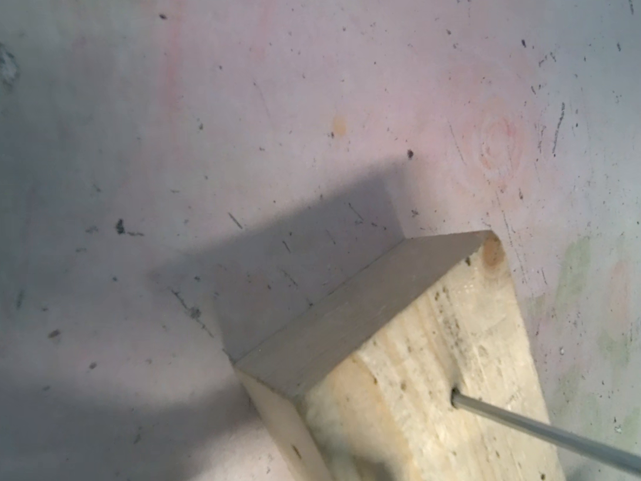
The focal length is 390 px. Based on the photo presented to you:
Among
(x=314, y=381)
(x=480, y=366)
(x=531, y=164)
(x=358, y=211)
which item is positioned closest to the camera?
(x=314, y=381)

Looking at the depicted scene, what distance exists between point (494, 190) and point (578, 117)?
90mm

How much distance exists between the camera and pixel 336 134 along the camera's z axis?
0.134 meters

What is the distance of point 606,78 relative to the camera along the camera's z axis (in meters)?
0.242

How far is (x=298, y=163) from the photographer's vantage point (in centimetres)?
12.6

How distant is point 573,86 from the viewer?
221 mm

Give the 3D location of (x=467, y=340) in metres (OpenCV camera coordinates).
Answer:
(0.041, 0.026, 0.106)

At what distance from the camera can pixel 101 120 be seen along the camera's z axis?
0.100 meters

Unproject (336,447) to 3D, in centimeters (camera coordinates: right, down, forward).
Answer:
(0.4, 4.3, 8.2)

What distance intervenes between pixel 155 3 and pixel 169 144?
1.25 inches

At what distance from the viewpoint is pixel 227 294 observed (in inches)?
4.40

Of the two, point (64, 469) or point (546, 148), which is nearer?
point (64, 469)

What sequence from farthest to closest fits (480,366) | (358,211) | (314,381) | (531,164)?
1. (531,164)
2. (358,211)
3. (480,366)
4. (314,381)

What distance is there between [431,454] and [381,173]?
3.45 inches

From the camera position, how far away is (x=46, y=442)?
0.088 m

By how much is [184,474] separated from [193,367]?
27 mm

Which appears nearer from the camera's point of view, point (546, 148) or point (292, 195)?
point (292, 195)

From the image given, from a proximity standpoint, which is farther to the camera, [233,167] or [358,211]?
[358,211]

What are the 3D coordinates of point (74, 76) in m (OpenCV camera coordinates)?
(-0.055, -0.034, 0.098)

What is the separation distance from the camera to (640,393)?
268 millimetres

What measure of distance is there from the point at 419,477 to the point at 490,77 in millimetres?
158

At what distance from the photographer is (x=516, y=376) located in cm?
11.7

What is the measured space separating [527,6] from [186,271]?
0.642 ft
